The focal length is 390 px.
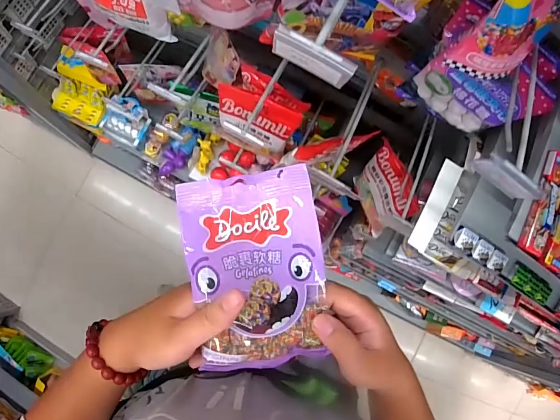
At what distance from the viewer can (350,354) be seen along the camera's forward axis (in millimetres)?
298

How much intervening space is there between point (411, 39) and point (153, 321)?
2.089 feet

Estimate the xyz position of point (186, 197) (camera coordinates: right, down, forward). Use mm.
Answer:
(-76, -10, 314)

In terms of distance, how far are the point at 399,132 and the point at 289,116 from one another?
41.1 centimetres

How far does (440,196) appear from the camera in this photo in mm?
540

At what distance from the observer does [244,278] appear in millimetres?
300

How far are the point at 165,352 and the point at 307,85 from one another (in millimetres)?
654

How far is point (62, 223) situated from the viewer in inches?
60.89

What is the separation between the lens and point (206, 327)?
0.899ft

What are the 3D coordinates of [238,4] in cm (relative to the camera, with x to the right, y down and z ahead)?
(-4.7, -25.2, 43.3)

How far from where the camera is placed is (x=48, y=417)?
300 millimetres

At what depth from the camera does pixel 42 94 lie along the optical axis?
1038mm

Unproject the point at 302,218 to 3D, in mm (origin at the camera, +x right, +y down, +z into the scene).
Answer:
(19, 7, 321)

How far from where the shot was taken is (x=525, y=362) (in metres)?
1.321

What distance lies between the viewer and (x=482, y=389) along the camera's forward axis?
1798 mm

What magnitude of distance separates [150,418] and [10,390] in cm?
119.5

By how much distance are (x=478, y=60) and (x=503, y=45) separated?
0.030 metres

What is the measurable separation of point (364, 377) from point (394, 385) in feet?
0.133
